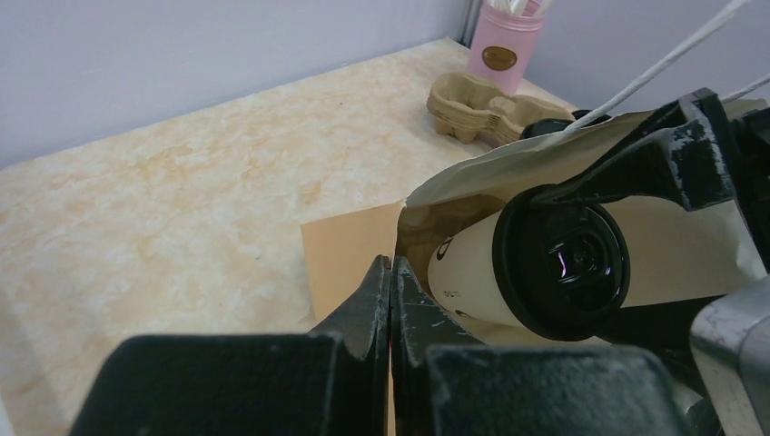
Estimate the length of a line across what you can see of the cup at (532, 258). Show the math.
Real span ≈ 6.5 cm
Opposite edges: (515, 325), (546, 208)
Apparent span = √((546 − 515)² + (325 − 208)²) = 121 px
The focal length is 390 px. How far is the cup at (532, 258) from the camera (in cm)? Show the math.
Depth = focal length × real span ÷ apparent span = 390 × 6.5 ÷ 121 = 21.0 cm
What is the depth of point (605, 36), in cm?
72.2
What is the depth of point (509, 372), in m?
0.032
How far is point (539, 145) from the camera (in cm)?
21.8
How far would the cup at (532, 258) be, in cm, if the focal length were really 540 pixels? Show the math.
Depth = focal length × real span ÷ apparent span = 540 × 6.5 ÷ 121 = 29.0 cm
